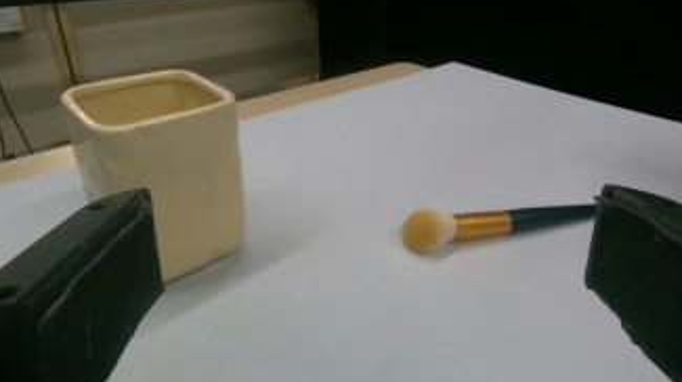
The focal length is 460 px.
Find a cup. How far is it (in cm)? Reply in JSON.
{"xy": [162, 168], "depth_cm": 24.3}
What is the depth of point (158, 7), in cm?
147.7
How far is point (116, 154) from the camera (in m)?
0.228
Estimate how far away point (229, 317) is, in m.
0.260
